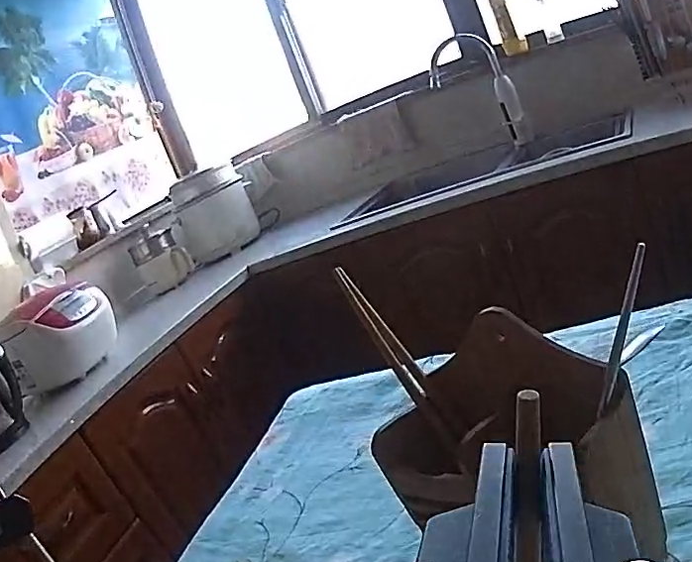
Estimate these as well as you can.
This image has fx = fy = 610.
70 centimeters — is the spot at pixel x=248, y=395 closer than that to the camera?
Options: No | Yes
No
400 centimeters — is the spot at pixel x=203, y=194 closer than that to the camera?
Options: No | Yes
Yes
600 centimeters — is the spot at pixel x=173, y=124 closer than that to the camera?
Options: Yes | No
Yes
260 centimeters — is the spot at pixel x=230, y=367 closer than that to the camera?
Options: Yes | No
Yes
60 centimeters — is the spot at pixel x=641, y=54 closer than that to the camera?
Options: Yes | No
No
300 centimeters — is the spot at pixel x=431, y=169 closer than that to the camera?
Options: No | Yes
Yes
